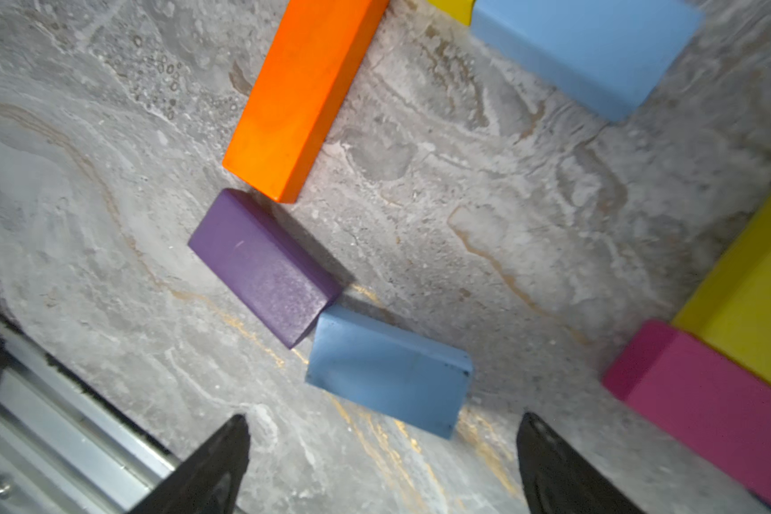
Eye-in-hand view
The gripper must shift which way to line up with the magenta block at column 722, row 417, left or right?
Going by the photo, right.

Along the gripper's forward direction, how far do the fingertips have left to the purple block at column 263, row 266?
Roughly 4.3 cm.

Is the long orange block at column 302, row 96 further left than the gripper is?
Yes

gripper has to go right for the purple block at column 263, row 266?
No

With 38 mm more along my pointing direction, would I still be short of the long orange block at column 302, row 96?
Yes

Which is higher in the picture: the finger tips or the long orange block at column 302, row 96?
In the picture, the long orange block at column 302, row 96 appears higher than the finger tips.

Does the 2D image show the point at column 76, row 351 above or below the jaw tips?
The point at column 76, row 351 appears above the jaw tips in the 2D image.

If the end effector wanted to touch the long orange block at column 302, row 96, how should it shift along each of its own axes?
Move 3.2 cm left, 8.9 cm up and 6.3 cm forward.

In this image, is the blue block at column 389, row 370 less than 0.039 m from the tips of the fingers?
Yes

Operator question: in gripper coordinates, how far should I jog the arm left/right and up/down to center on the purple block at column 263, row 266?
The in-plane displacement from the gripper axis to the purple block at column 263, row 266 amounts to 5.0 cm left and 3.3 cm up.

